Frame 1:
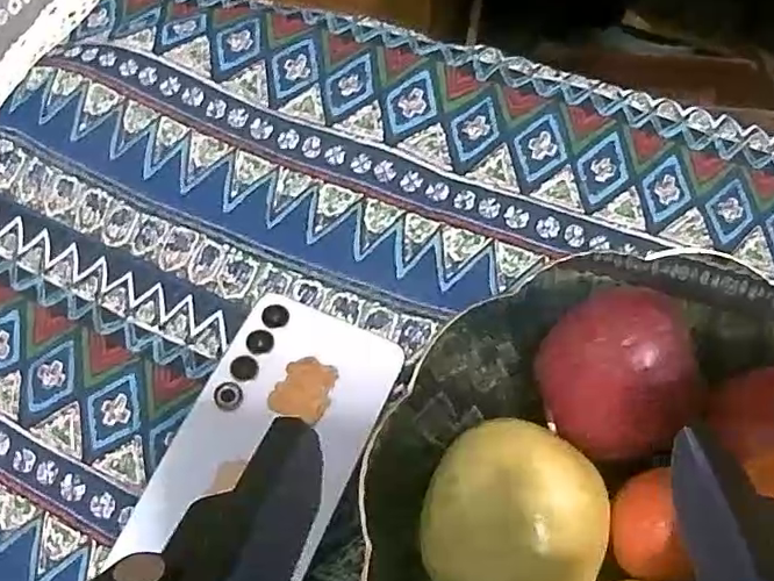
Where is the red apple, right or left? right
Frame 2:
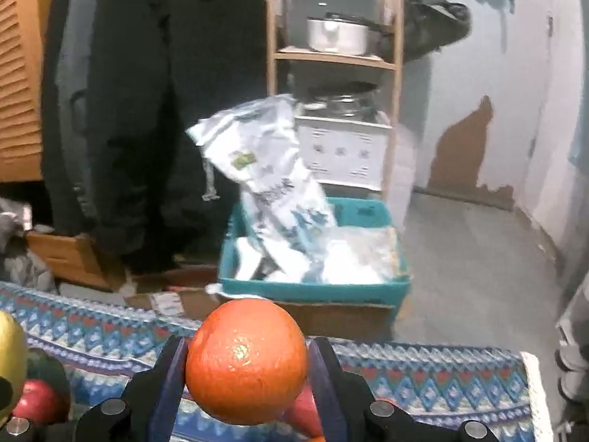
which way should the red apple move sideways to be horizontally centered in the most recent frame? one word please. right
